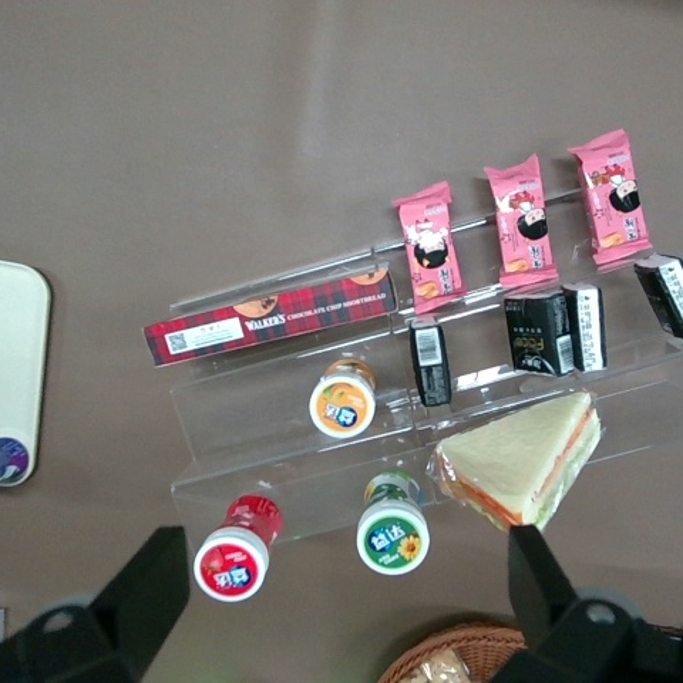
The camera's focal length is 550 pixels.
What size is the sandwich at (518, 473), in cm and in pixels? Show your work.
True span ≈ 12.9 cm
Edge pixels: (455, 498), (596, 444)
Span in the image = sqrt((596 - 455)^2 + (498 - 444)^2) = 151 px
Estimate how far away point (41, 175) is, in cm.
60.3
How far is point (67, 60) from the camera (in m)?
0.58
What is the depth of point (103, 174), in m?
0.60
